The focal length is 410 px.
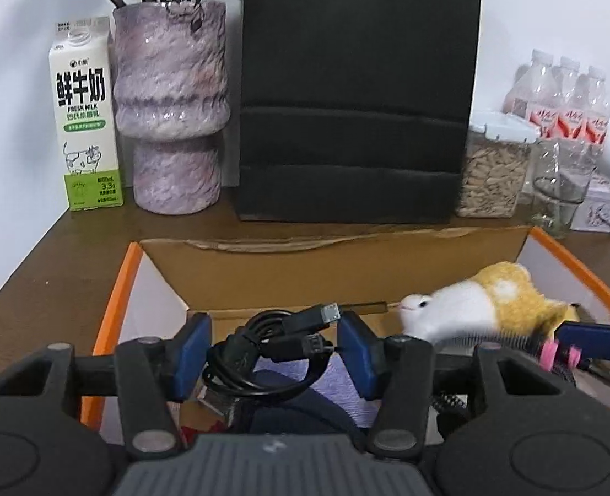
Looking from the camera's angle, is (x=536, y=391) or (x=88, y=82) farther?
(x=88, y=82)

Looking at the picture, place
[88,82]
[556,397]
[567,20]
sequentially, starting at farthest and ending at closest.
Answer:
[567,20] → [88,82] → [556,397]

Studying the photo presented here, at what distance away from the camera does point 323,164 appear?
0.443m

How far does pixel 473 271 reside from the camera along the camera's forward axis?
1.092 feet

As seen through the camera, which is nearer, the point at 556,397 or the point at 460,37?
the point at 556,397

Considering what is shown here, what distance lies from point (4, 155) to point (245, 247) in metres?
0.503

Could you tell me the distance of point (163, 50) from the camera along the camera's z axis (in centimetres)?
35.4

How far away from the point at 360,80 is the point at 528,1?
323mm

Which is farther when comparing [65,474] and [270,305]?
[270,305]

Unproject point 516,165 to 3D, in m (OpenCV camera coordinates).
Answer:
(0.269, -0.100, 0.463)

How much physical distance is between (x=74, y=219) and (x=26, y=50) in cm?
27.1

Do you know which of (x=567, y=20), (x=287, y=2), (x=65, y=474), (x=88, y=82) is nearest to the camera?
(x=65, y=474)

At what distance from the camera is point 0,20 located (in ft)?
1.327

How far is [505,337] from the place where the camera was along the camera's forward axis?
9.97 inches

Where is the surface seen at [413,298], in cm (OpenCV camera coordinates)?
(7.7, 3.6, 28.2)

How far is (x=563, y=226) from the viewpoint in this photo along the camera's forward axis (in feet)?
1.544

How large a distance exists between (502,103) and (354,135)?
10.81 inches

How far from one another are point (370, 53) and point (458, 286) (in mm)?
254

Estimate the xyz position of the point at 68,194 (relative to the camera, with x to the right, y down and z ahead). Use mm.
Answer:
(-290, -62, 444)

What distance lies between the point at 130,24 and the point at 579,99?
24.02 inches

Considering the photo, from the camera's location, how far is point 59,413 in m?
0.060

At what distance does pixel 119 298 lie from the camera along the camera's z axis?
0.702 feet

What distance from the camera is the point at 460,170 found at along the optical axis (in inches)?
17.89
